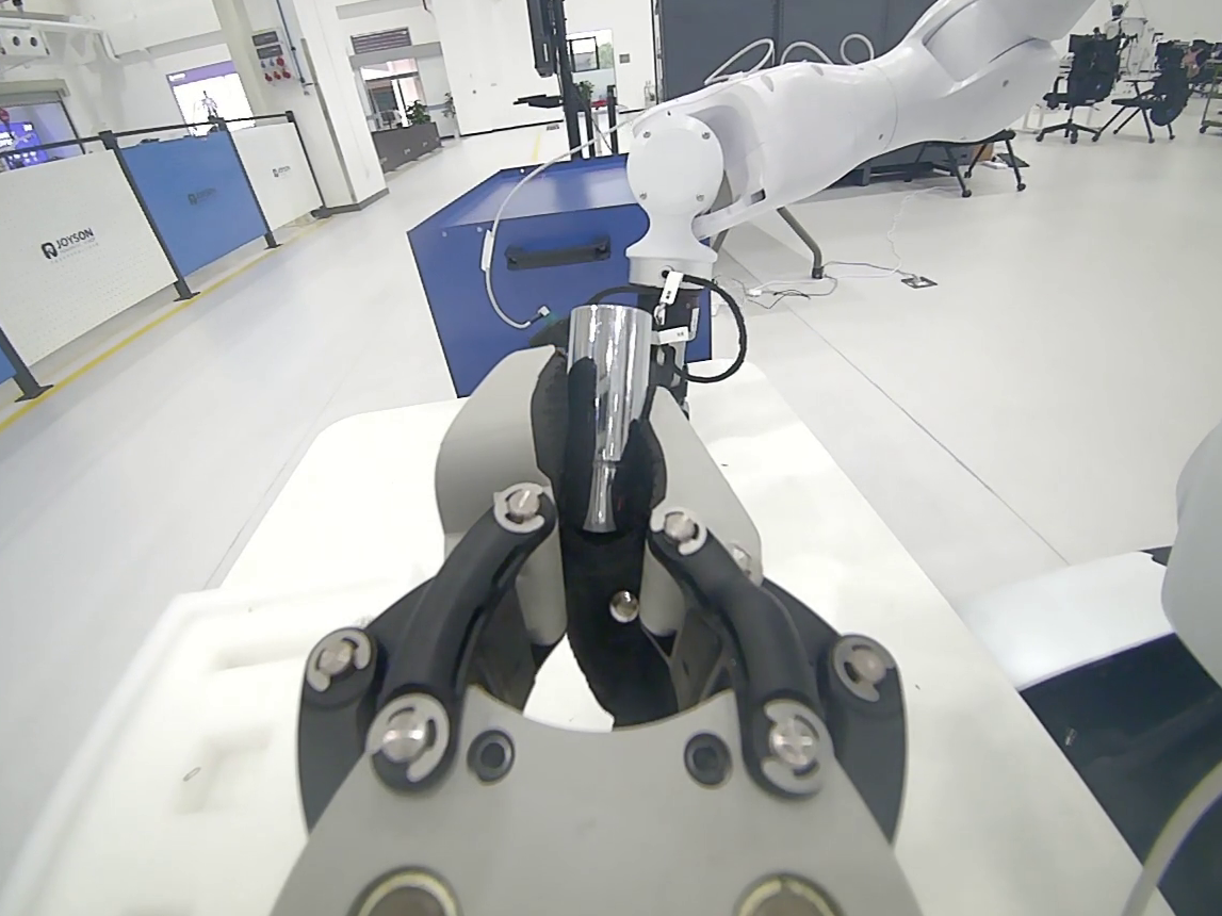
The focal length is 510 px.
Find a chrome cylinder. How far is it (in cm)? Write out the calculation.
Pixel: (612, 381)
Endpoints: (596, 532), (613, 305)
Apparent size = sqrt((613 - 596)^2 + (532 - 305)^2) = 228 px
Real size: about 5.5 cm
Depth = focal length * real size / apparent size = 510 * 5.5 / 228 = 12.3 cm
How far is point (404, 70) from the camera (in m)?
6.300
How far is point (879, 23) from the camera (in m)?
3.514
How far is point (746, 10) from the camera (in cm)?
336.6
